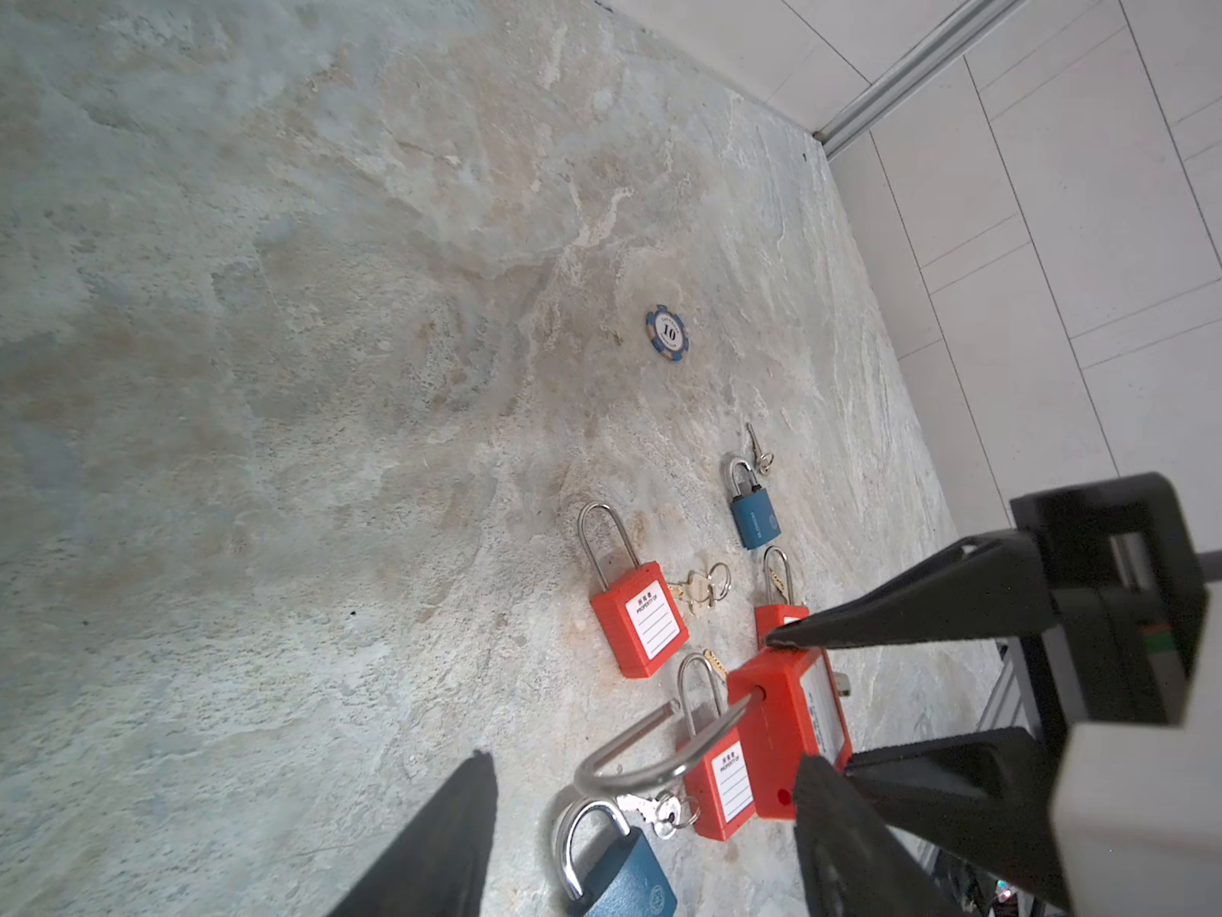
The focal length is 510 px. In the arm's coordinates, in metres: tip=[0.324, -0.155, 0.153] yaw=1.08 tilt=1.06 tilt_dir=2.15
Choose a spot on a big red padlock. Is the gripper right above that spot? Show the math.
Big red padlock: at (790, 724)
Spot straight below the gripper: (391, 756)
Error right in the image ≈ 0.062 m
Error up in the image ≈ 0.009 m
Image right, in the arm's axes = (cos(yaw), sin(yaw)) = (cos(1.08), sin(1.08)) = (0.471, 0.882)
Image up, in the arm's axes = (-sin(yaw), cos(yaw)) = (-0.882, 0.471)
Move = error right × image right + error up × image up = 0.062 × (0.471, 0.882) + 0.009 × (-0.882, 0.471) = (0.021, 0.059) m
Goal = tip + move = (0.324, -0.155) + (0.021, 0.059) = (0.345, -0.096) m
Length of the move = √(0.021² + 0.059²) = 0.063 m
Lined up (within 0.02 m)? 0.063 ≥ 0.02, so no
